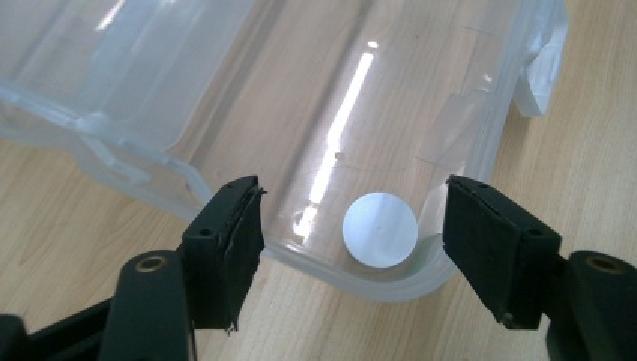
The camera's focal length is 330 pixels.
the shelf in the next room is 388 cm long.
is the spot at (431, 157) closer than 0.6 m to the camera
Yes
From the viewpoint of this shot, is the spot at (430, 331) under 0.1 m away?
No
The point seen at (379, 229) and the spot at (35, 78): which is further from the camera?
That would be the spot at (35, 78).
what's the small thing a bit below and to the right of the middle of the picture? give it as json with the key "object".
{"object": "round white disc-like object"}
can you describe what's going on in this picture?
a clear plastic container sits on a light wood-grain surface, with a round white object inside near one corner. two black gripper fingers reach in from the bottom of the view, one on each side of that corner.
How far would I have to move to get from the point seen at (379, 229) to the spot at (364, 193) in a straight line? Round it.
Somewhere around 0.03 m.
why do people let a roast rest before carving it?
resting helps the meat hold on to its juices, so less runs out when you cut it.
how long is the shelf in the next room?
the shelf in the next room is 388 cm long.
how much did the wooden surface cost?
i can't tell what it cost from a photo.
